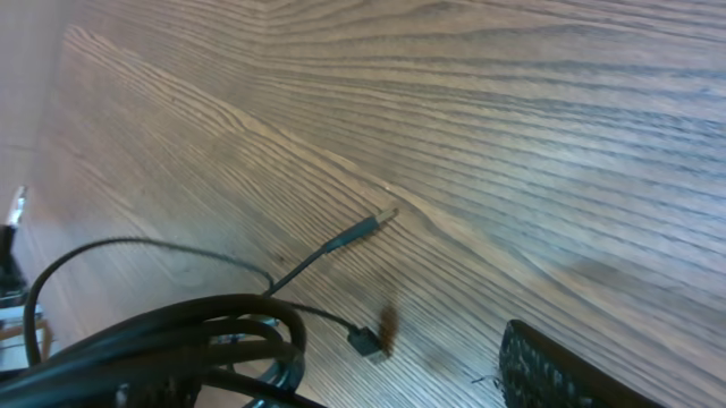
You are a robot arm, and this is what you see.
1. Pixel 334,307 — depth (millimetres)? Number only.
263
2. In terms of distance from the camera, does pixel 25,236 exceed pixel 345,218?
Yes
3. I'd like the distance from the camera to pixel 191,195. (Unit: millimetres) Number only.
370
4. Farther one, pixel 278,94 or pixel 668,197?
pixel 278,94
